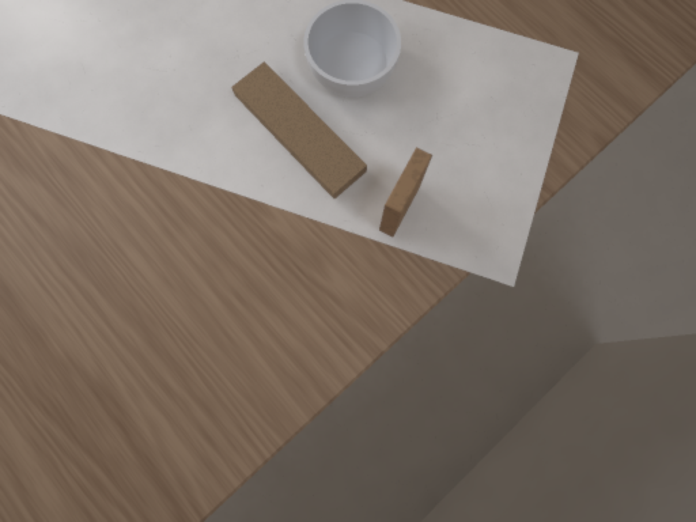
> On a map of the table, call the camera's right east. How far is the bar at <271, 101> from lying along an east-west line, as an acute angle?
approximately 48°
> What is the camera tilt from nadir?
approximately 13°
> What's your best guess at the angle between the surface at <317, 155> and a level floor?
approximately 0°
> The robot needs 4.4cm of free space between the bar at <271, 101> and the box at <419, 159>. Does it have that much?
nope
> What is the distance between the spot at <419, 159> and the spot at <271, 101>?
approximately 13.2cm
